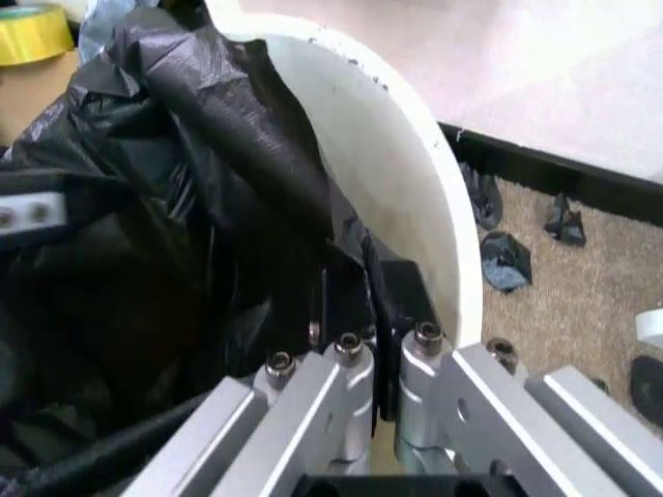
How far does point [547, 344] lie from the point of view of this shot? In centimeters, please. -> 40.3 cm.
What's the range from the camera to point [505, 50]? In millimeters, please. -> 359 mm.
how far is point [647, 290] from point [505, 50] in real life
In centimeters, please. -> 30.0 cm.
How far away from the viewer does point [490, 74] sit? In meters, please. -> 0.385 m.
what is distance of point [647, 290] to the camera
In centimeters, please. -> 42.1 cm.
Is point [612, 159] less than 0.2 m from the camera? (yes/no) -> No.
